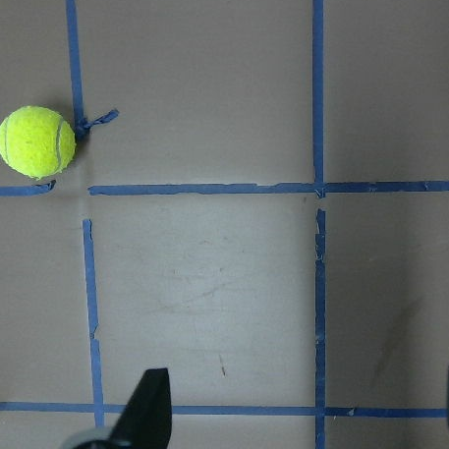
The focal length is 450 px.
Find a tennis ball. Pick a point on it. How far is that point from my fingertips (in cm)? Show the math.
Where the fingertips would meet: pixel (305, 377), depth ~ 16.0 cm
Tennis ball: pixel (34, 137), depth ~ 40.5 cm
Ahead = object depth - fingertip depth = 40.5 - 16.0 = 24.5 cm
Right of the fingertips ~ -22.3 cm
Down from the fingertips ~ -12.6 cm
Straight-line distance = sqrt(ahead**2 + right**2 + down**2) = sqrt(24.5**2 + (-22.3)**2 + (-12.6)**2) = 35.4 cm
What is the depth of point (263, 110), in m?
0.446
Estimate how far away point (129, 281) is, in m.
0.476
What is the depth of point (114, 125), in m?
0.455
